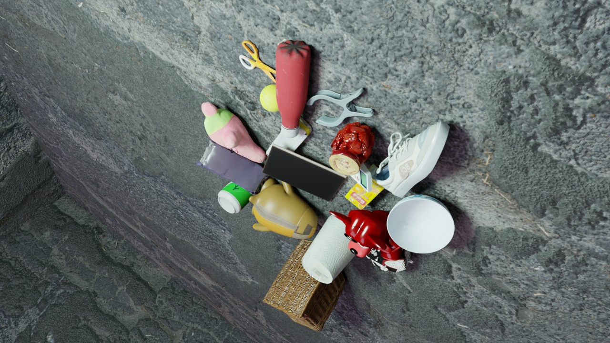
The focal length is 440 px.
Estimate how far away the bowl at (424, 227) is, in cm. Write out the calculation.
Endpoints: (386, 224), (454, 224)
Real span ≈ 15.4 cm
Span in pixels = 454 - 386 = 68 px
Depth = focal length × real span / span in pixels = 440 × 15.4 / 68 = 99.6 cm
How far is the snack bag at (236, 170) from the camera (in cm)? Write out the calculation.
Endpoints: (204, 151), (263, 182)
Real span ≈ 19.6 cm
Span in pixels = √((263 - 204)² + (182 - 151)²) = 67 px
Depth = focal length × real span / span in pixels = 440 × 19.6 / 67 = 128.7 cm
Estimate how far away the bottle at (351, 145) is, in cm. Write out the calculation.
Endpoints: (366, 124), (336, 171)
Real span ≈ 12.3 cm
Span in pixels = √((366 - 336)² + (171 - 124)²) = 56 px
Depth = focal length × real span / span in pixels = 440 × 12.3 / 56 = 96.6 cm
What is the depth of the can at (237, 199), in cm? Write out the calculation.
Endpoints: (219, 191), (245, 205)
Real span ≈ 9.4 cm
Span in pixels = √((245 - 219)² + (205 - 191)²) = 30 px
Depth = focal length × real span / span in pixels = 440 × 9.4 / 30 = 137.9 cm
